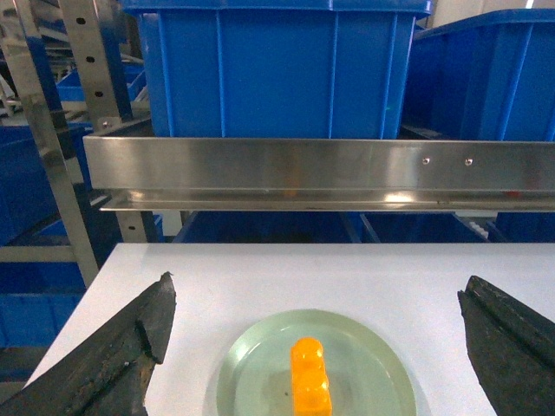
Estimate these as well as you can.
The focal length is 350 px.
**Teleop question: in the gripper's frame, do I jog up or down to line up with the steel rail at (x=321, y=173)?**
Down

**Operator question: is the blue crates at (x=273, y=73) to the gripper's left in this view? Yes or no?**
Yes

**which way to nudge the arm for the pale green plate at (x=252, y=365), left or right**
Left

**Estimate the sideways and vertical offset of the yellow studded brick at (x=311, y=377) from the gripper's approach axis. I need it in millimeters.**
Right: 15 mm, then down: 195 mm

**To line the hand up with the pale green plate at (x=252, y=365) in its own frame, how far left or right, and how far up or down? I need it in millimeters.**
Left: 39 mm, then down: 240 mm

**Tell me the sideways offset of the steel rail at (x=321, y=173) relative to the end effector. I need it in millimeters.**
Right: 41 mm

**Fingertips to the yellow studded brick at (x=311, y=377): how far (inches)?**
8.9 in

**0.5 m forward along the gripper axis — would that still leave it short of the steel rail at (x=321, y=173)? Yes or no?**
No

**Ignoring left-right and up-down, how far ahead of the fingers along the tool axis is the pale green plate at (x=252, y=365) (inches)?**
6.1 in

